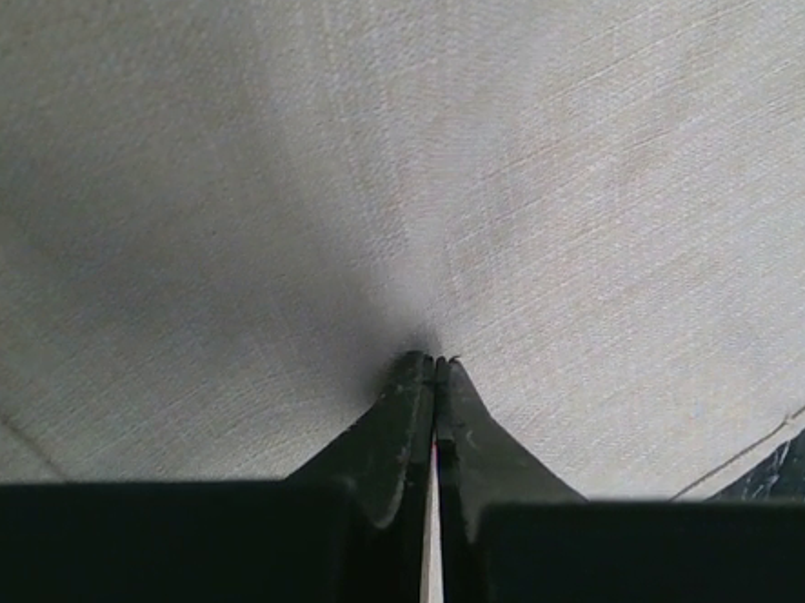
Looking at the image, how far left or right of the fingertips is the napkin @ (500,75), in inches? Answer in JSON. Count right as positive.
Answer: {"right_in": 0.4}
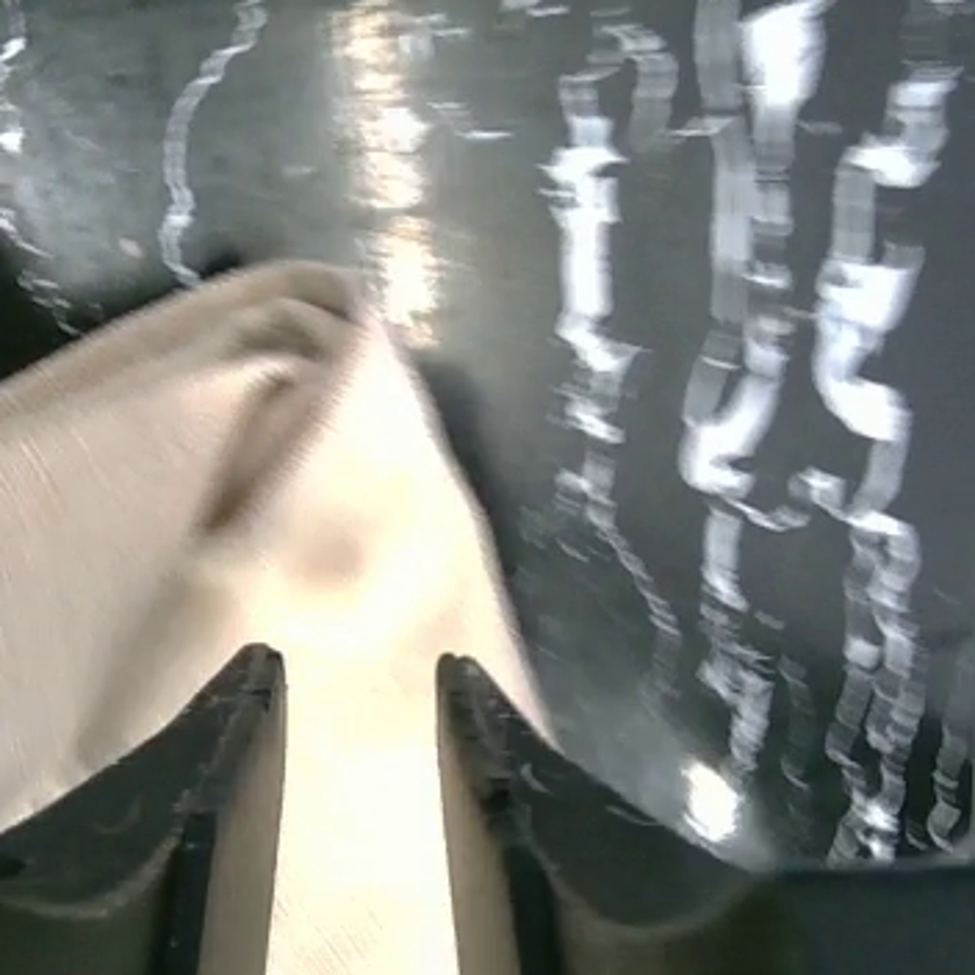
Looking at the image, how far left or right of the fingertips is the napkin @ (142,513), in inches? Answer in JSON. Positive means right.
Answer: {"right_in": -1.2}
